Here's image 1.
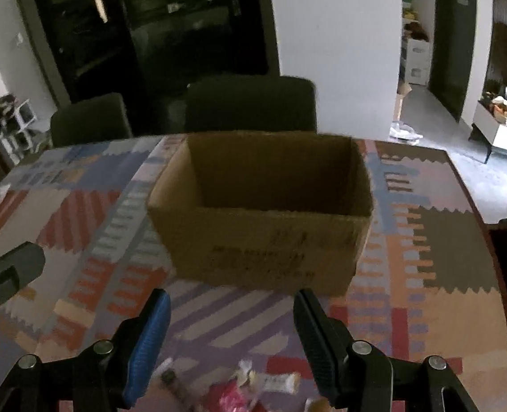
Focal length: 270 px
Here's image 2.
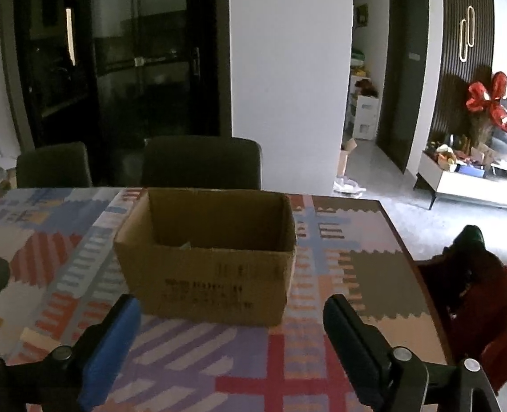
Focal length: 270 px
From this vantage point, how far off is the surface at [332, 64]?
~47.5 in
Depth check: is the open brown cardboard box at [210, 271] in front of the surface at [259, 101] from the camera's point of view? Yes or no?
Yes
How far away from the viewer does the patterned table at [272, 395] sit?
~11.6 in
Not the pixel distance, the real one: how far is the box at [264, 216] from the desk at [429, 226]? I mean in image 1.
~12.9 in
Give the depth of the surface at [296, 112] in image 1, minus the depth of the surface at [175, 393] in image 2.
14.3 in
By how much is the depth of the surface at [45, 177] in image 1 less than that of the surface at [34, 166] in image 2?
4.5 in
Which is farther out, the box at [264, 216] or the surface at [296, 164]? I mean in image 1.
The surface at [296, 164]
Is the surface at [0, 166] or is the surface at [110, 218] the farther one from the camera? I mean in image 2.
The surface at [0, 166]
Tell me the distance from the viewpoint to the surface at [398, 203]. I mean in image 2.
~83.5 in
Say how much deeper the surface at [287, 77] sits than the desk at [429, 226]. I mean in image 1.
~9.7 in
